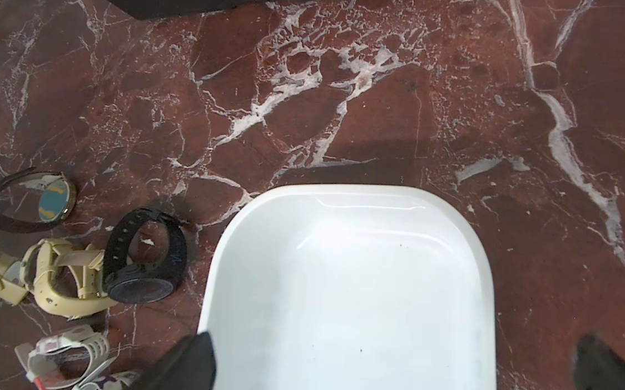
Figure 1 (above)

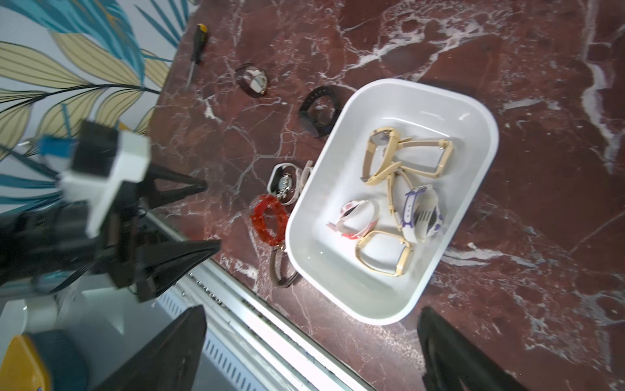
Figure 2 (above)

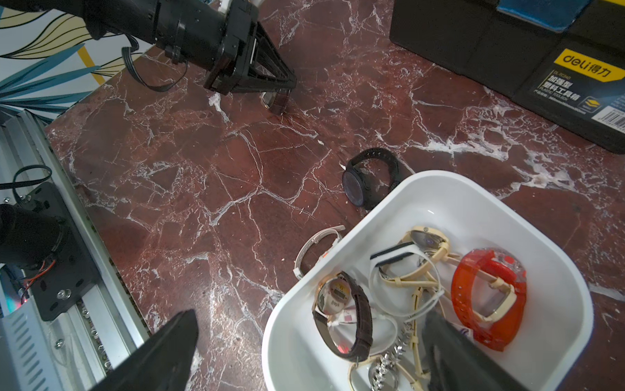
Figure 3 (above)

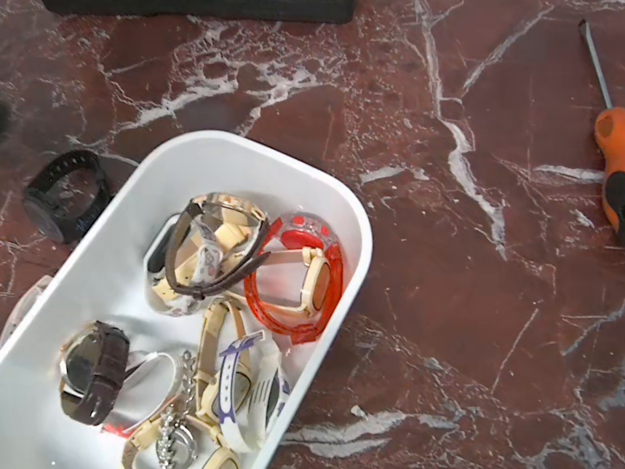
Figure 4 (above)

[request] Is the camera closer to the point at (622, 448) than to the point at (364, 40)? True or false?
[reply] true
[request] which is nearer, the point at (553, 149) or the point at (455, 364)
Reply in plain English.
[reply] The nearer to the camera, of the point at (553, 149) and the point at (455, 364), is the point at (455, 364).
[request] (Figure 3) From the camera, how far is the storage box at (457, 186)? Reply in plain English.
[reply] From where the picture was taken, the storage box at (457, 186) is about 9.2 inches away.
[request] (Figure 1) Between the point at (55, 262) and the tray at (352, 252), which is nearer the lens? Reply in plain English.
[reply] Between the tray at (352, 252) and the point at (55, 262), the one that comes first in depth is the tray at (352, 252).
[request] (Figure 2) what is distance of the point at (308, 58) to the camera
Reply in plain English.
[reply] The estimated depth of the point at (308, 58) from the camera is 15.8 inches.
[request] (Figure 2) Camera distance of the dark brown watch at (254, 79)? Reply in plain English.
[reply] Relative to the camera, the dark brown watch at (254, 79) sits at a depth of 16.5 inches.
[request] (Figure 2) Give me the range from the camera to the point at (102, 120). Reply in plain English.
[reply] In camera coordinates, the point at (102, 120) has a depth of 22.8 inches.
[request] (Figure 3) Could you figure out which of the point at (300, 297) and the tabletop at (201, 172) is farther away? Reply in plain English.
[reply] Of the point at (300, 297) and the tabletop at (201, 172), the one farther from the camera is the tabletop at (201, 172).
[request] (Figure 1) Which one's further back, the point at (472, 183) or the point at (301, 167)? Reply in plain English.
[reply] Measured from the camera, the farther of the point at (472, 183) and the point at (301, 167) is the point at (301, 167).
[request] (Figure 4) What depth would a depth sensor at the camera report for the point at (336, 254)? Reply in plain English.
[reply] Relative to the camera, the point at (336, 254) sits at a depth of 12.7 inches.
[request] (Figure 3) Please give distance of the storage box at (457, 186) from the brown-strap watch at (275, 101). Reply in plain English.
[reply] The vector from the storage box at (457, 186) to the brown-strap watch at (275, 101) has a length of 9.5 inches.
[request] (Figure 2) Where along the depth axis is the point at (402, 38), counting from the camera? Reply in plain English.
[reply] The point at (402, 38) sits 13.0 inches from the camera.
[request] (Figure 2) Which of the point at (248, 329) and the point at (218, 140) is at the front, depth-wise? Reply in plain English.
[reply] Looking at the point at (248, 329) and the point at (218, 140), what sits nearer the lens is the point at (248, 329).
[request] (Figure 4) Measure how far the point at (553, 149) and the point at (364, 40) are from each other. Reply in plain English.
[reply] The point at (553, 149) and the point at (364, 40) are 6.9 inches apart.
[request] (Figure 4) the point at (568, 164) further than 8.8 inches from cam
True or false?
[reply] true
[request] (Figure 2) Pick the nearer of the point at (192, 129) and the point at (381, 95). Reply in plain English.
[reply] Depth-wise, of the point at (192, 129) and the point at (381, 95), the nearer is the point at (381, 95).
